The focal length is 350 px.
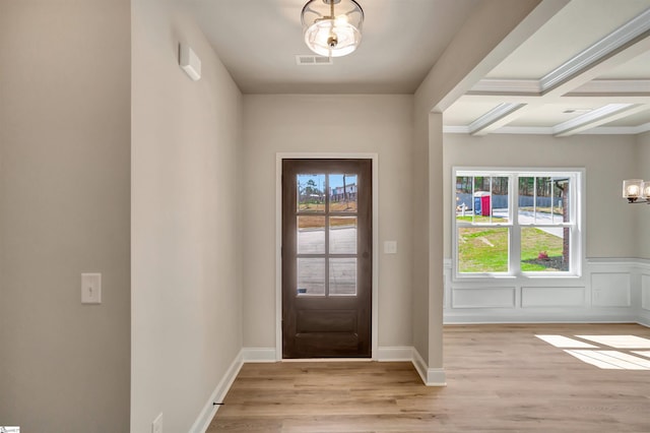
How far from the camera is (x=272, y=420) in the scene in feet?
8.14

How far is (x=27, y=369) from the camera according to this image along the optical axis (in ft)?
4.66

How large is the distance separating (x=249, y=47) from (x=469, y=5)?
152 centimetres

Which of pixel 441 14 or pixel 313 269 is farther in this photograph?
pixel 313 269

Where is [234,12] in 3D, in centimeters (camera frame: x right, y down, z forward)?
(-57, -127, 215)

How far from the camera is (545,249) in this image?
5.09m

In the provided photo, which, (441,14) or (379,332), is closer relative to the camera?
(441,14)

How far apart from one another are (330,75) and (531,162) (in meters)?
3.45

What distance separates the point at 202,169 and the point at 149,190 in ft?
2.66

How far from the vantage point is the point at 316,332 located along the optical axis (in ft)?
11.7

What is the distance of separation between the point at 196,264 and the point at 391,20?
204cm

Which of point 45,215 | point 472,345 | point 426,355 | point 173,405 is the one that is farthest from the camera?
point 472,345

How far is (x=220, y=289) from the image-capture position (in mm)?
2838

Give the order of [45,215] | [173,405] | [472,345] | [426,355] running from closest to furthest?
[45,215]
[173,405]
[426,355]
[472,345]

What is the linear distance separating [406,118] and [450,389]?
2570 mm

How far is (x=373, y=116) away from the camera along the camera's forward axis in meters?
3.57

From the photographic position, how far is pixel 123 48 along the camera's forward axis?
57.0 inches

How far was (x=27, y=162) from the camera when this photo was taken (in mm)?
1423

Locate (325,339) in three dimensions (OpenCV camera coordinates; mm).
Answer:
(5, 1265, 3553)

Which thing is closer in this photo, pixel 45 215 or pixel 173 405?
pixel 45 215

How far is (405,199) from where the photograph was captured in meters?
3.58

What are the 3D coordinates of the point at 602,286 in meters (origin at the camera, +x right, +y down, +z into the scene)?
(3.97, 0.99, 4.95)

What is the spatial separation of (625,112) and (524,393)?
11.0 ft
